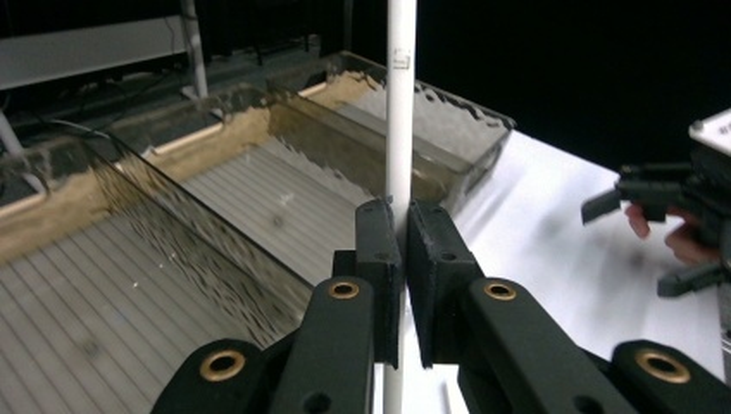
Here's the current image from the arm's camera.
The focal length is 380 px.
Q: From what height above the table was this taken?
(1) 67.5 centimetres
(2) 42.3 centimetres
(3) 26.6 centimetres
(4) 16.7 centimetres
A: 3
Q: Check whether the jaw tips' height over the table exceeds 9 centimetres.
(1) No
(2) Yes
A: 2
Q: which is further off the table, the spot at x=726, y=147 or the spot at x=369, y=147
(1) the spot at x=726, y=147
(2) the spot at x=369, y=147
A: 1
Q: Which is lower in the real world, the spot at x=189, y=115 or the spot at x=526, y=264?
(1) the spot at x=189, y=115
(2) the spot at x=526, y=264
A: 2
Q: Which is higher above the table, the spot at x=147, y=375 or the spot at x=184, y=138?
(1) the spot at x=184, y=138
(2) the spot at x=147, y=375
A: 1
